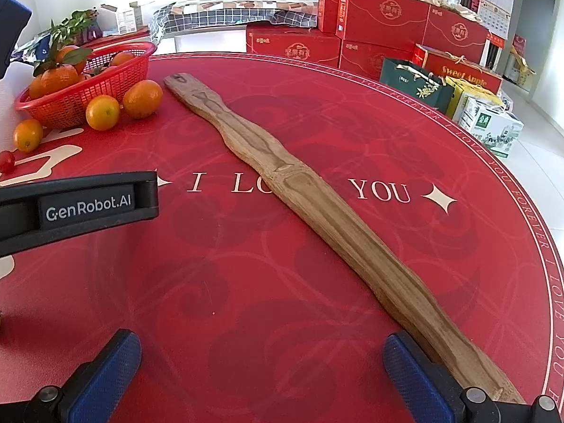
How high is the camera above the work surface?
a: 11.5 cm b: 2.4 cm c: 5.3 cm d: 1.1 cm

a

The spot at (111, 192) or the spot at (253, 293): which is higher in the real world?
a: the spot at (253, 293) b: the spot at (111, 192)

b

